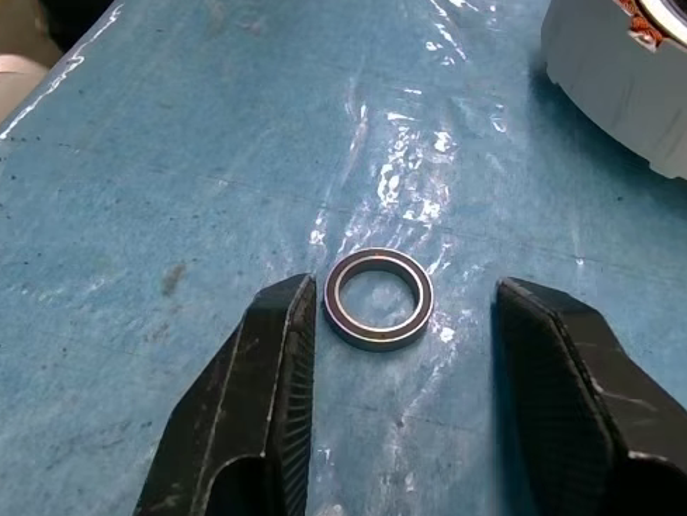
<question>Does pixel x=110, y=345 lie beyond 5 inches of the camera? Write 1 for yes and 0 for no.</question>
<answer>0</answer>
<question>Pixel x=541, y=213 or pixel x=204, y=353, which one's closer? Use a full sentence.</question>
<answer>Comparing pixel x=204, y=353 with pixel x=541, y=213, the nearer to the camera is pixel x=204, y=353.</answer>
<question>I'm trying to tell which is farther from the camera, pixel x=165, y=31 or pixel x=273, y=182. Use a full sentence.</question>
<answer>Ranking pixel x=165, y=31 and pixel x=273, y=182 by depth, the farther comes out as pixel x=165, y=31.</answer>
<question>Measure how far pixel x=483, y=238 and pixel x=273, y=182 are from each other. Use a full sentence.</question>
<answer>Pixel x=483, y=238 and pixel x=273, y=182 sit about 1.8 inches from each other.</answer>
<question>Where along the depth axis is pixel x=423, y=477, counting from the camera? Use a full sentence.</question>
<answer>Pixel x=423, y=477 has a depth from the camera of 3.5 inches.</answer>
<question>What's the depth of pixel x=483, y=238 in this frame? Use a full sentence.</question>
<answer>The camera depth at pixel x=483, y=238 is 4.6 inches.</answer>
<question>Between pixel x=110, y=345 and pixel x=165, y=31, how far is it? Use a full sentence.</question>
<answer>The Euclidean distance from pixel x=165, y=31 to pixel x=110, y=345 measures 3.7 inches.</answer>
